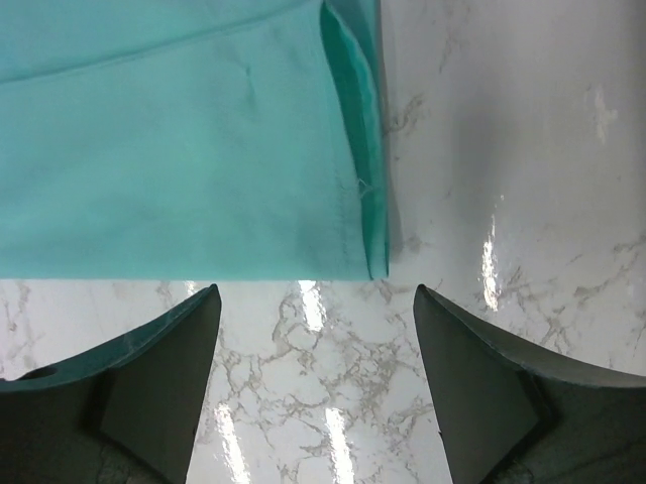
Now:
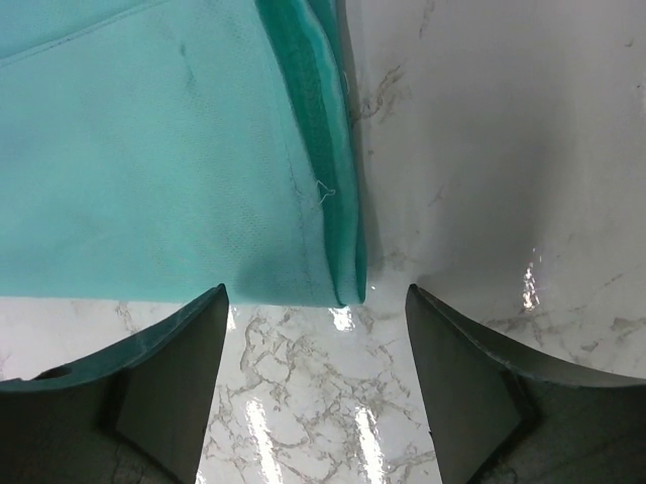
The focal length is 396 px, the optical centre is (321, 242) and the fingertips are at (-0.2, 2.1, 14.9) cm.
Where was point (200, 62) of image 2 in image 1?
[262, 81]
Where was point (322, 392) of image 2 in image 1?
[344, 356]
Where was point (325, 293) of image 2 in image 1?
[359, 269]
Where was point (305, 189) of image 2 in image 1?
[348, 185]
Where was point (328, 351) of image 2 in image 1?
[352, 320]
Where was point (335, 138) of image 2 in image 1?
[371, 147]
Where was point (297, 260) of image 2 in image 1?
[337, 243]
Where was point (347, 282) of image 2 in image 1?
[378, 261]
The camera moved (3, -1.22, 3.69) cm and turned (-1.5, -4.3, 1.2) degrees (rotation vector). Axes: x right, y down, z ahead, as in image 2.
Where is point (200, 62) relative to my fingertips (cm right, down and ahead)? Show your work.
Match in image 1: (262, 81)
Lens distortion: small
Without the rotation = (262, 81) rotated by (1.5, 4.3, -1.2) degrees = (288, 71)
Shift in x = 288 − 200 = 88 px
Pixels from centre = 288 − 321 = -33 px
Depth = (focal length × move right − pixels from centre × move ahead) ÷ shift = (396 × 3 − (-33) × 3.69) ÷ 88 = (1188 − (-121.77)) ÷ 88 = 1309.77 ÷ 88 = 14.9 cm
Right of the camera = (x − centre x) × depth ÷ focal length = (200 − 321) × 14.9 ÷ 396 = -4.6 cm
Down from the camera = (y − centre y) × depth ÷ focal length = (62 − 242) × 14.9 ÷ 396 = -6.8 cm
From the fingertips = (right, down, depth) − fingertips = (-4.6, -6.8, 14.9) − (-0.2, 2.1, 14.9) = (-4.4, -8.9, 0.0) cm
Would the fingertips close on that exact spot? no
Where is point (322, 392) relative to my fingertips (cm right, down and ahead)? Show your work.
Match in image 1: (344, 356)
Lens distortion: small
Without the rotation = (344, 356) rotated by (1.5, 4.3, -1.2) degrees = (376, 345)
Shift in x = 376 − 322 = 54 px
Pixels from centre = 376 − 321 = 55 px
Depth = (focal length × move right − pixels from centre × move ahead) ÷ shift = (396 × 3 − 55 × 3.69) ÷ 54 = (1188 − 202.95) ÷ 54 = 985.05 ÷ 54 = 18.2 cm
Right of the camera = (x − centre x) × depth ÷ focal length = (322 − 321) × 18.2 ÷ 396 = 0.0 cm
Down from the camera = (y − centre y) × depth ÷ focal length = (392 − 242) × 18.2 ÷ 396 = 6.9 cm
From the fingertips = (right, down, depth) − fingertips = (0.0, 6.9, 18.2) − (-0.2, 2.1, 14.9) = (0.2, 4.8, 3.3) cm
Would the fingertips close on that exact spot? no
